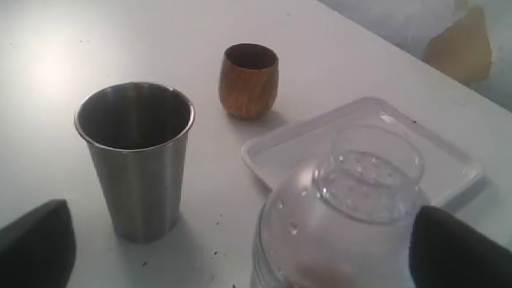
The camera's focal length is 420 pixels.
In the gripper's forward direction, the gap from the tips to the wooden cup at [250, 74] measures 38cm.
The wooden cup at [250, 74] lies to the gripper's right.
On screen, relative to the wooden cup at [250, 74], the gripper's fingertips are lower.
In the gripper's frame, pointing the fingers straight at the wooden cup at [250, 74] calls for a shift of 1cm to the right and 3cm down.
